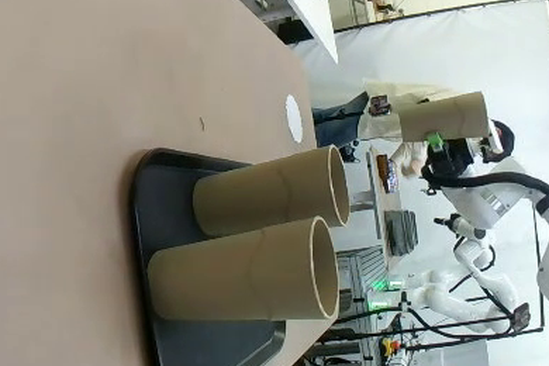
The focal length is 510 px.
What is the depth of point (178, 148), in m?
0.53
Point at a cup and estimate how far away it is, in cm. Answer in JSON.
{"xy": [273, 272], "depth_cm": 38.4}
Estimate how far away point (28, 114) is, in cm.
31.4
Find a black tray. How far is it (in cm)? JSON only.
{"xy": [202, 359], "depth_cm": 50.8}
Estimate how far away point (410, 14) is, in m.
3.77
